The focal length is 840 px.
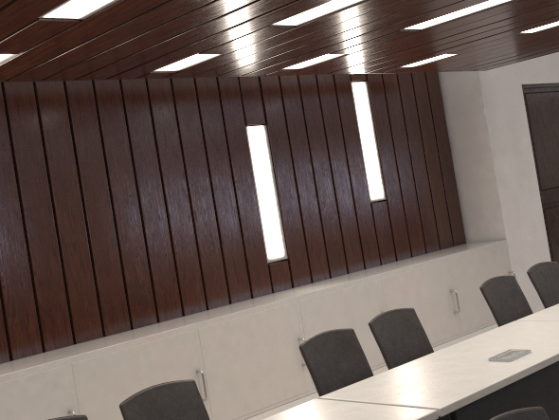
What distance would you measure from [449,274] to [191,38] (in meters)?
3.90

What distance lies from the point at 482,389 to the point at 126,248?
9.71 ft

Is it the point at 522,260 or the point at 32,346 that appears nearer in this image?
the point at 32,346

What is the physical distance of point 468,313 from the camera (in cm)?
745

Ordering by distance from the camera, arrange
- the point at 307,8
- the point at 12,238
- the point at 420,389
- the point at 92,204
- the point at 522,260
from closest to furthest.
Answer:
1. the point at 420,389
2. the point at 307,8
3. the point at 12,238
4. the point at 92,204
5. the point at 522,260

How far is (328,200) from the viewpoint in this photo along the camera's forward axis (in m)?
6.97

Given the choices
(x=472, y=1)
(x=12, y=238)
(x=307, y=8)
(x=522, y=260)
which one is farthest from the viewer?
(x=522, y=260)

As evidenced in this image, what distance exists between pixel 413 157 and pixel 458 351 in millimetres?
4111

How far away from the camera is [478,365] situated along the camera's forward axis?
11.7ft

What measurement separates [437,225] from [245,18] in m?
4.44

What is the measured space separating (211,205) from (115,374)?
5.36 feet

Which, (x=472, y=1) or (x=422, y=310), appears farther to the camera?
(x=422, y=310)

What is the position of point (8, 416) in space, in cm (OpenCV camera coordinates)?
(-145, 110, 440)

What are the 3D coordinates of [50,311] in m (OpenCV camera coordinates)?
(-1.41, 0.63, 5.09)

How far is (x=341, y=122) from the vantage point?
7201 mm

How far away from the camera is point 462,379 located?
336cm

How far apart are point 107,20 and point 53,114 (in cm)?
185

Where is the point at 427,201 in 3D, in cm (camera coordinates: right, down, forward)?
(136, -8, 792)

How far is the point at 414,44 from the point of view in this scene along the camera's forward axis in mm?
5638

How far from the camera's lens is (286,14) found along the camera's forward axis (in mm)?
4056

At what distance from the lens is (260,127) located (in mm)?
6533

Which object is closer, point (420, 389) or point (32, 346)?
point (420, 389)

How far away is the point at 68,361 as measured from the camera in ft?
15.4
